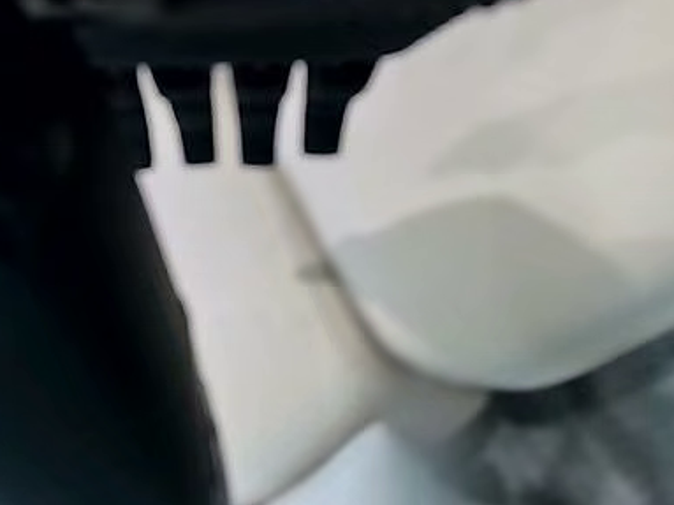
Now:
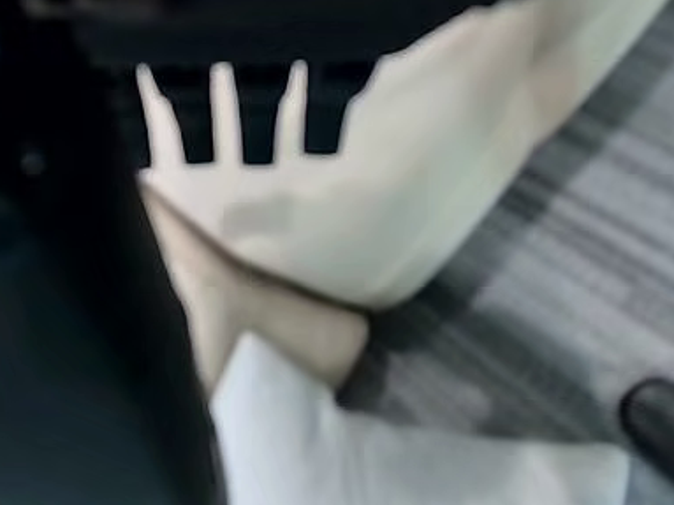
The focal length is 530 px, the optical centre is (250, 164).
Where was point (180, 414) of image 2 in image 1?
on the gripper
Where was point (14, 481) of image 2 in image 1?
on the gripper
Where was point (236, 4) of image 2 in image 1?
on the gripper
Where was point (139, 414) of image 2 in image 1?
on the gripper
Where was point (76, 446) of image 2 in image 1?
on the gripper
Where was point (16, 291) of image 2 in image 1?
on the gripper
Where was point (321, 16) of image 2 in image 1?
on the gripper
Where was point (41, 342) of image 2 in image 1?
on the gripper
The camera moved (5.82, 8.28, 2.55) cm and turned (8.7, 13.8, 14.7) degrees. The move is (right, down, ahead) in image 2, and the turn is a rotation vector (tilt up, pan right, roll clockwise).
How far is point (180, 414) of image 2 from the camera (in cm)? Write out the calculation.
Same point in image 1: it moves with the camera, so can't triangulate
Depth ≈ 7.6 cm
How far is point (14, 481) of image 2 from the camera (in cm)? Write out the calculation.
Same point in image 1: it moves with the camera, so can't triangulate
Depth ≈ 7.1 cm
